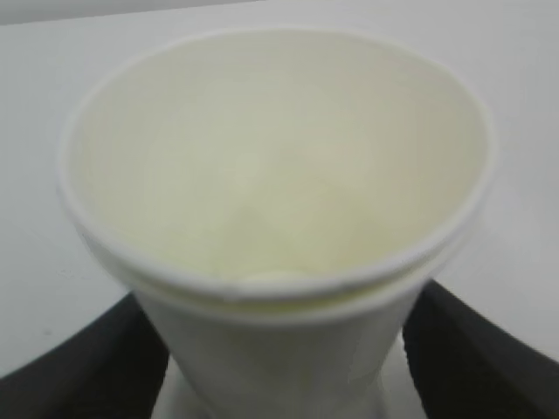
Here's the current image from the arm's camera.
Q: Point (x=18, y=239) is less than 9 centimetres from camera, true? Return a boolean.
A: False
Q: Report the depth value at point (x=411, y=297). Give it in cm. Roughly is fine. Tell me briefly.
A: Point (x=411, y=297) appears at a camera distance of 11 centimetres.
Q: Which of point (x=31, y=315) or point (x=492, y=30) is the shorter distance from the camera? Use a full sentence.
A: Between point (x=31, y=315) and point (x=492, y=30), the one that comes first in depth is point (x=31, y=315).
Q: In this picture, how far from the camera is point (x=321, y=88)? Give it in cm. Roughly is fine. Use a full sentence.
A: From the viewpoint of this photo, point (x=321, y=88) is 11 centimetres away.
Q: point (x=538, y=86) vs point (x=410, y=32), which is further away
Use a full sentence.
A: Between point (x=410, y=32) and point (x=538, y=86), the one that lies farther from the camera is point (x=410, y=32).
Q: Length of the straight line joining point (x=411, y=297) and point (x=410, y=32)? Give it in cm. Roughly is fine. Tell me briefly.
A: From point (x=411, y=297) to point (x=410, y=32) it is 26 centimetres.
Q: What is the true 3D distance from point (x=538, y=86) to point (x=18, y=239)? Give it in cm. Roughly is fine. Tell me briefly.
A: Straight-line distance, point (x=538, y=86) to point (x=18, y=239): 28 centimetres.
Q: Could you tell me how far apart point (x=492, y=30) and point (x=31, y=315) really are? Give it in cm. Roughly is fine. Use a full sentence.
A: A string stretched from point (x=492, y=30) to point (x=31, y=315) would measure 33 centimetres.
